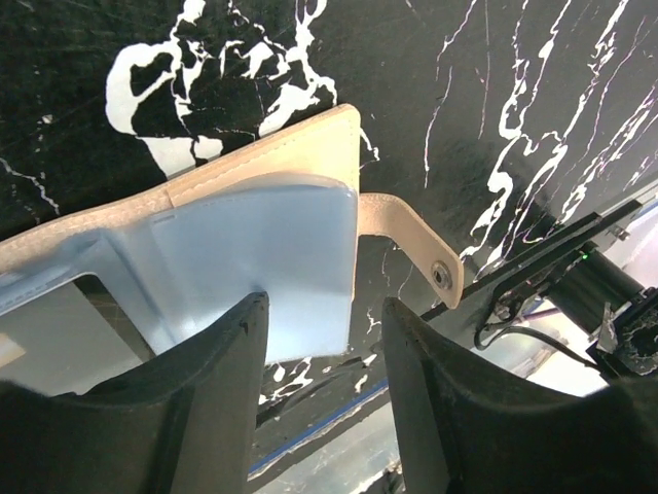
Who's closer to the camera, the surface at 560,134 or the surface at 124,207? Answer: the surface at 124,207
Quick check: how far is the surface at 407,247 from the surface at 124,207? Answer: 9.5 cm
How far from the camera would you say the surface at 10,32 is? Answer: 7.5 cm
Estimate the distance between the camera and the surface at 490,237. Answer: 27.1 cm
